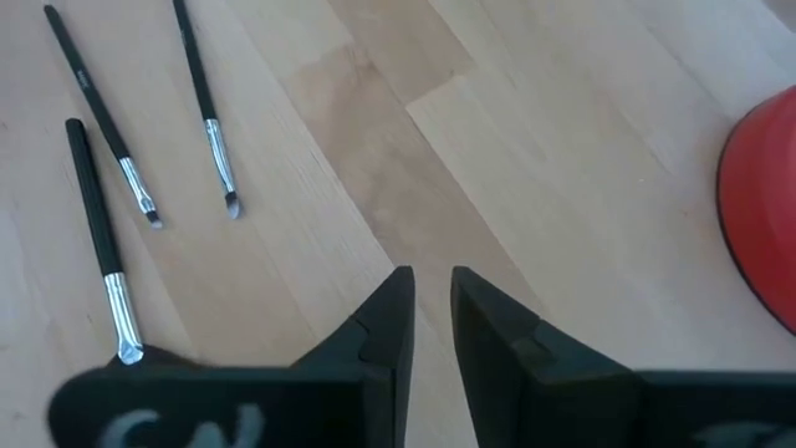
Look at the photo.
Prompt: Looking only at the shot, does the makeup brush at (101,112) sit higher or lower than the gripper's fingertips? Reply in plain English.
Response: The makeup brush at (101,112) is higher in the shot.

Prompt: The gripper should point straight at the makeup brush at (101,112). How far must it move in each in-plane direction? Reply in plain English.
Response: To point right at the makeup brush at (101,112), I need to shift 16.0cm to the left and 3.8cm up.

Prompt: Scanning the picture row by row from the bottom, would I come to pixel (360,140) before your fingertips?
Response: No.

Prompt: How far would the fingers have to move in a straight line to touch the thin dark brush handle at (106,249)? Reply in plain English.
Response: Right now, the thin dark brush handle at (106,249) is 16.0cm from the gripper tips.

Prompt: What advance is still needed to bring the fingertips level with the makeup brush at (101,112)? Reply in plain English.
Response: The makeup brush at (101,112) lies ahead of the gripper tips, along the gripper axis, by 11.1cm.

